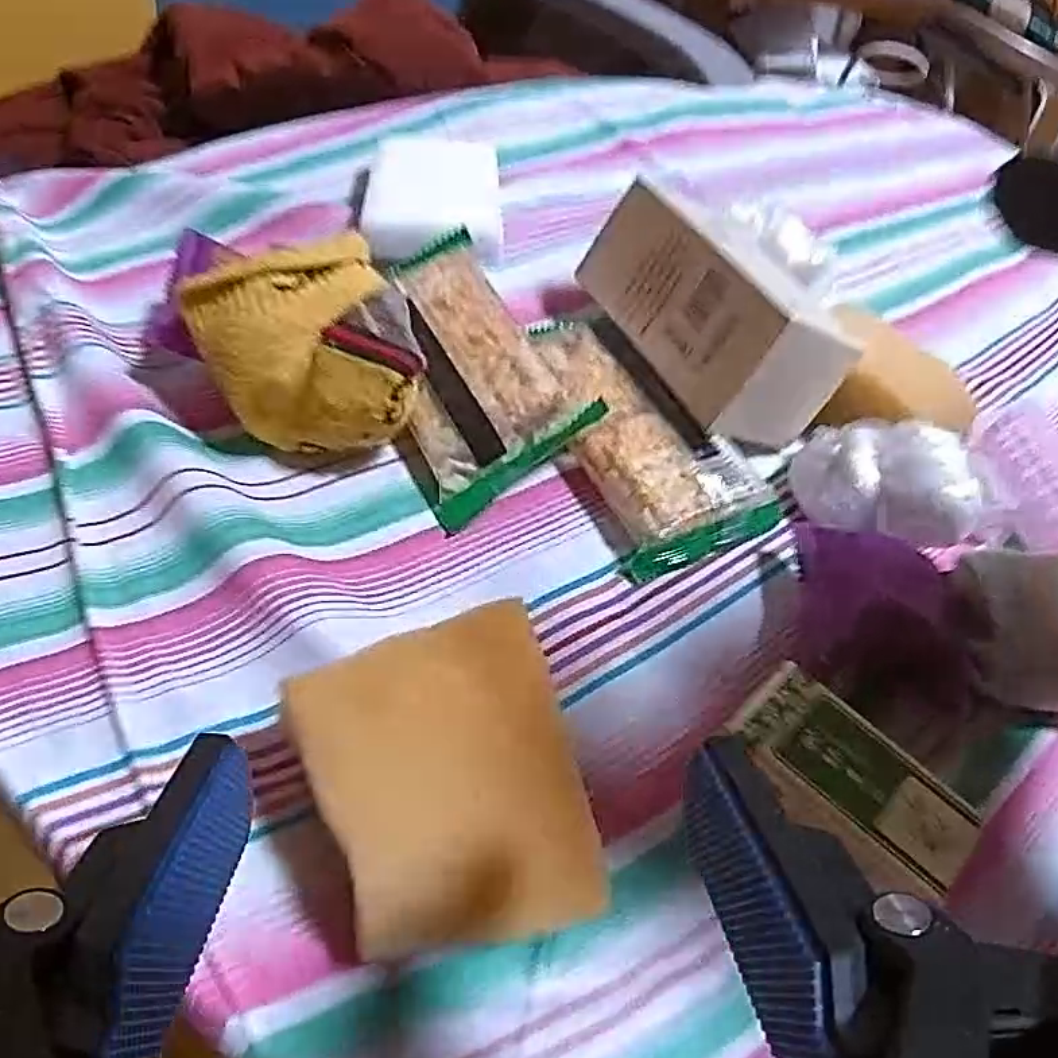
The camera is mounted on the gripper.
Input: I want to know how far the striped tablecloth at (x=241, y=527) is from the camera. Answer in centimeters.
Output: 23.2 centimeters
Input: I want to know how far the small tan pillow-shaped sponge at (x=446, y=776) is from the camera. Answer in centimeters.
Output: 16.3 centimeters
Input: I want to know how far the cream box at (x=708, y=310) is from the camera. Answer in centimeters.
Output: 26.4 centimeters
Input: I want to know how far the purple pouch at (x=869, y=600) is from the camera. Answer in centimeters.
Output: 21.5 centimeters
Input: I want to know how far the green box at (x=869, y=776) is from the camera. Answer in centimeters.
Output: 17.5 centimeters
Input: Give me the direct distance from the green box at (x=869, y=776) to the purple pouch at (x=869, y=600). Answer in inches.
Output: 2.3 inches
